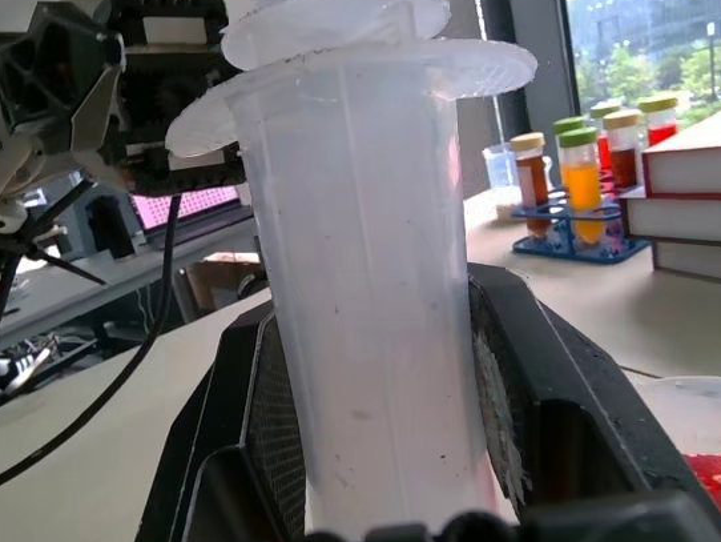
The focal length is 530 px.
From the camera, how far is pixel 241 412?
0.07 meters

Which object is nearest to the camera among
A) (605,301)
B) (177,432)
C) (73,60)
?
(177,432)

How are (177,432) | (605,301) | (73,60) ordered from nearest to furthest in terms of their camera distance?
1. (177,432)
2. (73,60)
3. (605,301)

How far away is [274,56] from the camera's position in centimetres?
7.7

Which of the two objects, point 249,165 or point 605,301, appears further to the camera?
point 605,301

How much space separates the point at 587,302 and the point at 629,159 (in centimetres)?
18.6

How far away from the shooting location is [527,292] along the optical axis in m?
0.08

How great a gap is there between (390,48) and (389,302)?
0.03m

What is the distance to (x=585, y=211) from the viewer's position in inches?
21.90

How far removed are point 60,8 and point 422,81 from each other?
11.4 cm

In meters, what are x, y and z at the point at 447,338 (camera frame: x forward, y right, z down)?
(0.081, 0.013, 0.010)

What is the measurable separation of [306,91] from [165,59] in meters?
0.10

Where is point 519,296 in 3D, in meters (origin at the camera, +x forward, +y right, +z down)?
(0.080, 0.023, 0.004)

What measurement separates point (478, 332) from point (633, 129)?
1.790 feet

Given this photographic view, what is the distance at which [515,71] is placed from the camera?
80 millimetres

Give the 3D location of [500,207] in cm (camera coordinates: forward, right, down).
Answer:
(72.4, 18.8, -8.6)

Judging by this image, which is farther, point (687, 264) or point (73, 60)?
point (687, 264)

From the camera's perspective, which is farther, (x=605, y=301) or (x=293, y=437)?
(x=605, y=301)

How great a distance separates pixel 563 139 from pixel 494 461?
1.701 feet

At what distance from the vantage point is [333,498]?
86 millimetres

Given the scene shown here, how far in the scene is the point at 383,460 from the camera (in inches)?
3.30

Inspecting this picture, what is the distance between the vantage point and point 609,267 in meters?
0.53

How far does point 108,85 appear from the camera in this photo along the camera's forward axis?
0.429 ft
